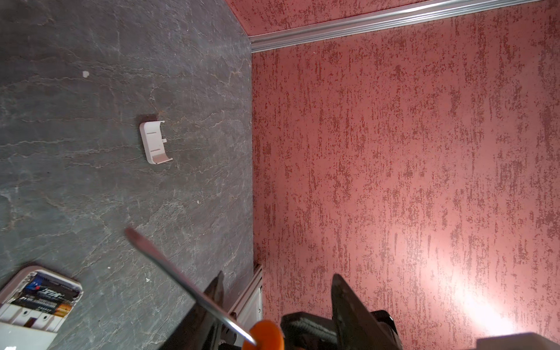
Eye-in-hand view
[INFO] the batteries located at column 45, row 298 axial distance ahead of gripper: 1.9 in.
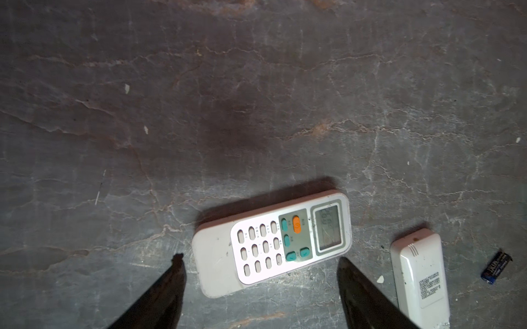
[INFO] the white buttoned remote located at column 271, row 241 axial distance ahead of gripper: 2.0 in.
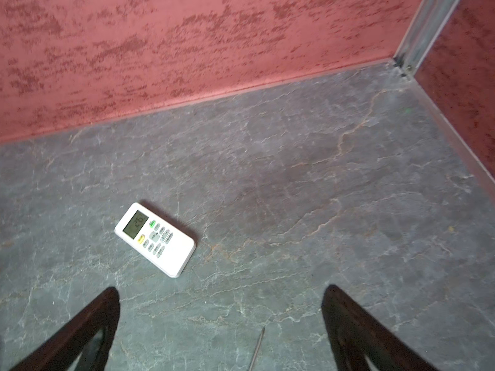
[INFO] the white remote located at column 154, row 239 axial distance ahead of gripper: 7.1 in.
